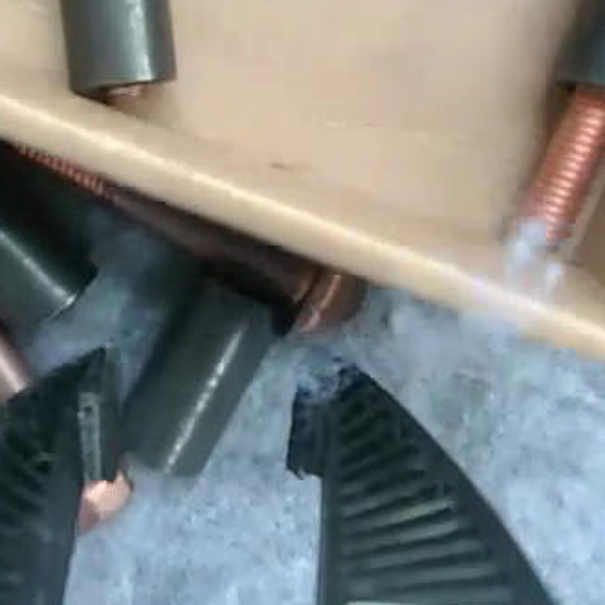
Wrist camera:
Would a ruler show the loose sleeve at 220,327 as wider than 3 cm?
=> No
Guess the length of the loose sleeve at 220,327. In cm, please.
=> 3.4 cm
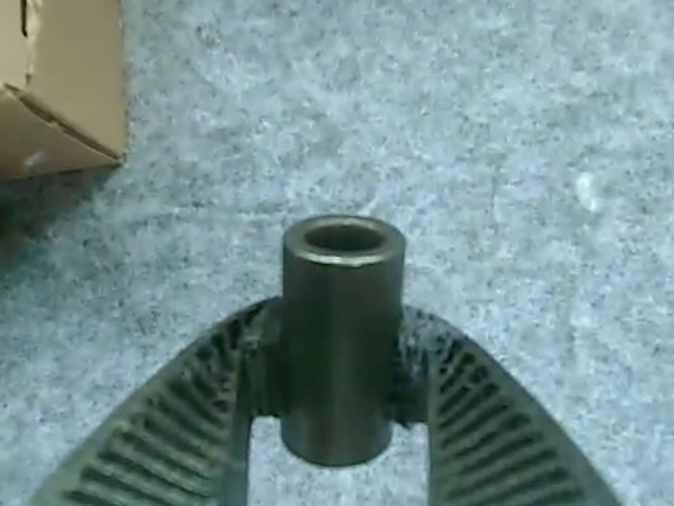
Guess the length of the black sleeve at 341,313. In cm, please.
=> 3.8 cm
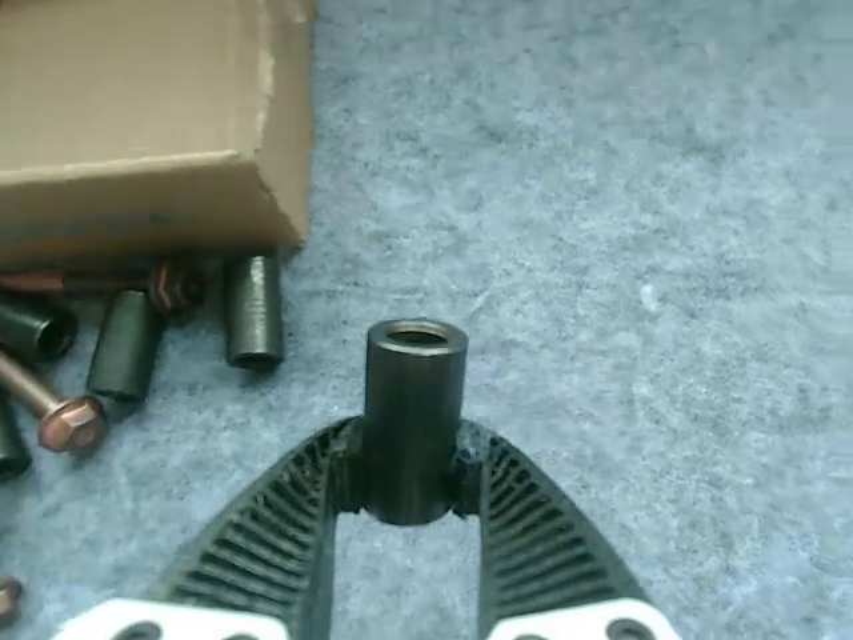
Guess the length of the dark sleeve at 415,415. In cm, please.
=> 3.7 cm
